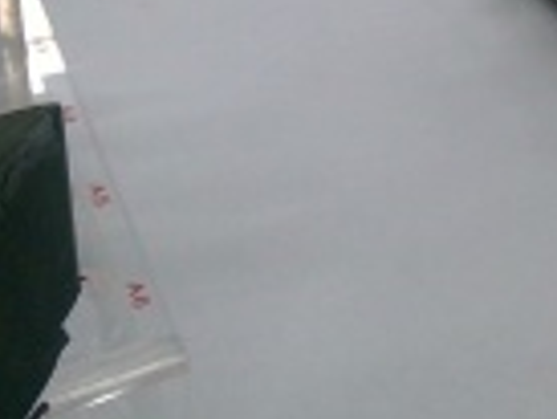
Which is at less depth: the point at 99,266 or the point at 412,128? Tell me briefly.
Looks like the point at 99,266.
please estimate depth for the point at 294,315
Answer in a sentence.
Its depth is about 24.2 cm.
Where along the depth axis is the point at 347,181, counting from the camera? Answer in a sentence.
It's 27.6 cm away.
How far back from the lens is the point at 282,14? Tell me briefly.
Roughly 33.1 cm from the viewpoint.
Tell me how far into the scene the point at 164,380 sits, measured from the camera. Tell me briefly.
Looks like 15.2 cm.
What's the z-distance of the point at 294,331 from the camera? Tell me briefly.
Looks like 23.8 cm.
